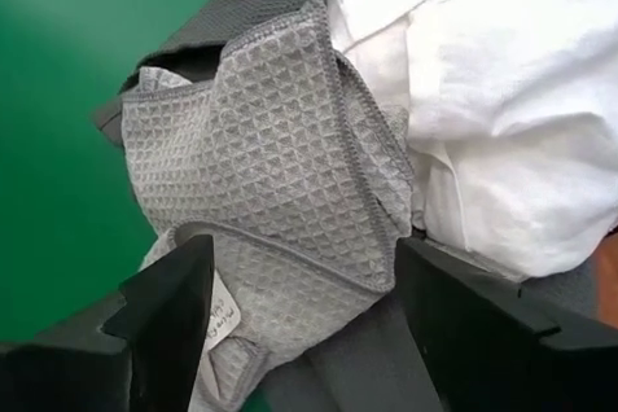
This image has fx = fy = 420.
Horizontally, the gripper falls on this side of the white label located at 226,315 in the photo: right
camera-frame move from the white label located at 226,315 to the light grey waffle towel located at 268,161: 0.022 meters to the right, 0.077 meters up and 0.028 meters back
